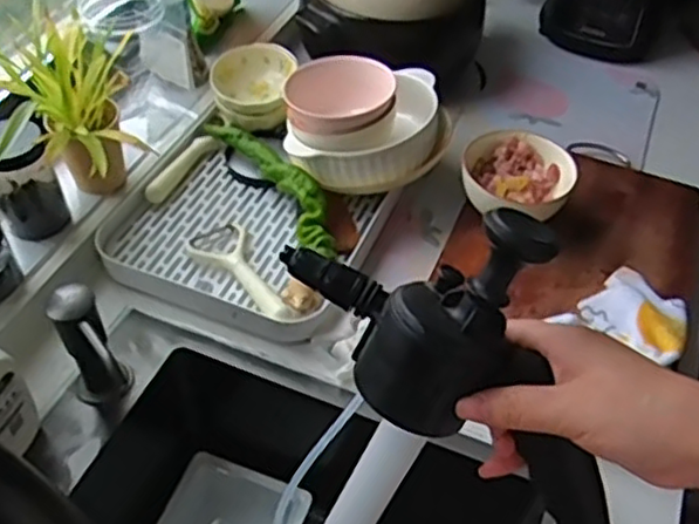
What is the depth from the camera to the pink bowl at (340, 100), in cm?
79.3
